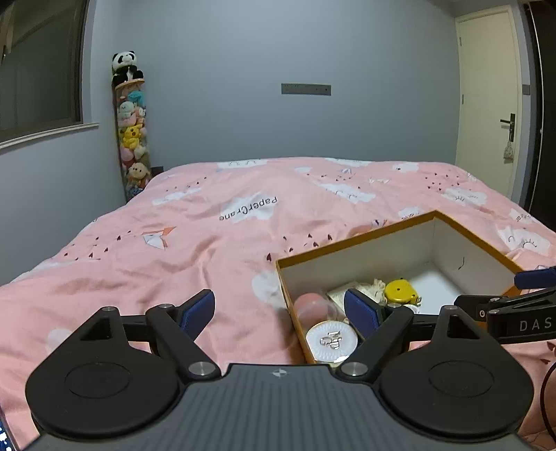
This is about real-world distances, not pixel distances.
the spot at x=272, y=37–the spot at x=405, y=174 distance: 1.59 m.
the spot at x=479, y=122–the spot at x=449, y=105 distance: 0.37 m.
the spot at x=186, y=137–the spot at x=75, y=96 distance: 1.05 m.
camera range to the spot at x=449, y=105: 1.96 m.
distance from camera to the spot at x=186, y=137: 2.03 m.
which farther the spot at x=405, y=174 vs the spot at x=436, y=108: The spot at x=436, y=108.
